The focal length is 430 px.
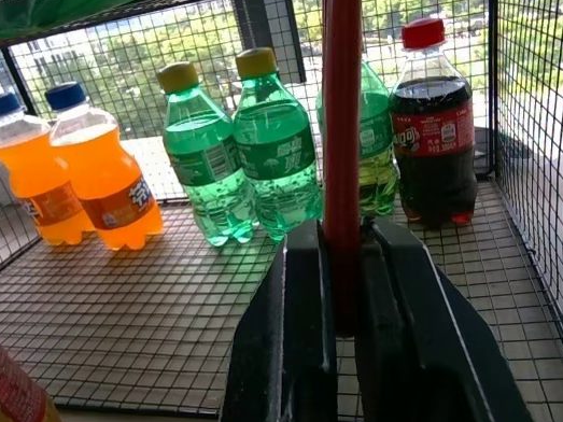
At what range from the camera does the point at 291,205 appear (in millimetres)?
350

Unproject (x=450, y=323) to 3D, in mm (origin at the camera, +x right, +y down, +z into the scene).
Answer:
(25, 17, 63)

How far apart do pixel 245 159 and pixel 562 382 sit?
0.246m

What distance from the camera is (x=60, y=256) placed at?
17.33 inches

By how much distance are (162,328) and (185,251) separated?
0.107 meters

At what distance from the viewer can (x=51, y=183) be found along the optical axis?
1.358 ft

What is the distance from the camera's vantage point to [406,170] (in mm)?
326

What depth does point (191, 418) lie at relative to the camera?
0.238 metres

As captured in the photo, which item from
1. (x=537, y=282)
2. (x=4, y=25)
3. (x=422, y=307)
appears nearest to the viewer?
(x=422, y=307)

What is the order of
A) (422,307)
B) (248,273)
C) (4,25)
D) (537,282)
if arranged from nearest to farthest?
1. (422,307)
2. (4,25)
3. (537,282)
4. (248,273)

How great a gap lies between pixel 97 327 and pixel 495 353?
321mm

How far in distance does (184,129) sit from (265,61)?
0.084 meters

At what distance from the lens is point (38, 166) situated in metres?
0.404

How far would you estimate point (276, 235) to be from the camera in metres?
0.371

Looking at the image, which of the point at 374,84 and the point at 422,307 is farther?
the point at 374,84

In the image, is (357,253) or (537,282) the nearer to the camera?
(357,253)

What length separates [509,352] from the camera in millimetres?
222

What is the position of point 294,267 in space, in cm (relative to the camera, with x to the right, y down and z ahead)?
(0.2, 1.0, 7.2)

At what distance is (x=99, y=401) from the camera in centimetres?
26.0

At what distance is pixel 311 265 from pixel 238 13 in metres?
0.642

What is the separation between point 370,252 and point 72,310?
0.340m

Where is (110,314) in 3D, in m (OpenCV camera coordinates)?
(-0.133, 0.081, 0.338)
